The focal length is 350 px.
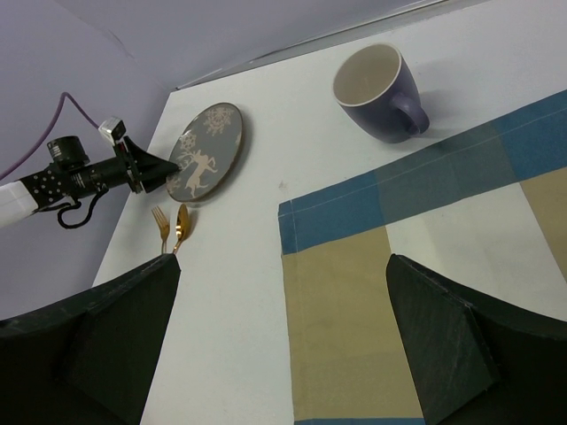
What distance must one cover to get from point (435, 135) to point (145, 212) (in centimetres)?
59.4

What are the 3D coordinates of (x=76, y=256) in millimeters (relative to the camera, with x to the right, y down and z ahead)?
(-467, 103, 794)

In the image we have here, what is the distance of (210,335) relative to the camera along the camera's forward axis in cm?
50.6

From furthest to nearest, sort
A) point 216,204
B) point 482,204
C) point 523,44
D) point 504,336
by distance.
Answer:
point 216,204 > point 523,44 > point 482,204 > point 504,336

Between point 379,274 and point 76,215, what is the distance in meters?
0.702

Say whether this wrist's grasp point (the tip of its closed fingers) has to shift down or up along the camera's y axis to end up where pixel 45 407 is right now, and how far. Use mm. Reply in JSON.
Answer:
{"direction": "down", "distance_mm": 19}

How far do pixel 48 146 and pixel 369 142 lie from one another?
55.7 centimetres

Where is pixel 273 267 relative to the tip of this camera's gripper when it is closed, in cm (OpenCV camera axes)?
(-1.0, 5.7, 33.2)

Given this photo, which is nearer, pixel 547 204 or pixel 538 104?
pixel 547 204

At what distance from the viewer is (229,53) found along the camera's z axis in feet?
2.438

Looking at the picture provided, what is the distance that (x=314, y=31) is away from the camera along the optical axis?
62.0 centimetres

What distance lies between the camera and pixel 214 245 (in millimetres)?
574

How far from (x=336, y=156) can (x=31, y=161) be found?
0.637 metres

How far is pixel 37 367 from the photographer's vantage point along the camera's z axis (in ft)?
0.215

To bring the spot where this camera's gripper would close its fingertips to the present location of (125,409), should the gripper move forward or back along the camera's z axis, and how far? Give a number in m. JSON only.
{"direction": "back", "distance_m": 0.048}

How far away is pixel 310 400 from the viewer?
1.238 ft

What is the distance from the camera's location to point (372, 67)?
38.5 cm

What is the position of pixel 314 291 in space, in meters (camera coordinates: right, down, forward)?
(0.042, 0.098, 0.425)

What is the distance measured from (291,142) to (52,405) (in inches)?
20.08

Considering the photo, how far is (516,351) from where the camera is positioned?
6.5cm

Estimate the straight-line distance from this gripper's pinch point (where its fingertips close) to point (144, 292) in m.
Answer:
0.057

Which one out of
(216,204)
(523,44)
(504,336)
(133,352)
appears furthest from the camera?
(216,204)

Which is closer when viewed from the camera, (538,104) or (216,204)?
(538,104)

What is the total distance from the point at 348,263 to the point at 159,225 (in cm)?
43.1

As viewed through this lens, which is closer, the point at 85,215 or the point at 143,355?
the point at 143,355

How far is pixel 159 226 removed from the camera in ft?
2.284

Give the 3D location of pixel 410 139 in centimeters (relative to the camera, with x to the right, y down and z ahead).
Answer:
(15.9, -8.8, 42.6)
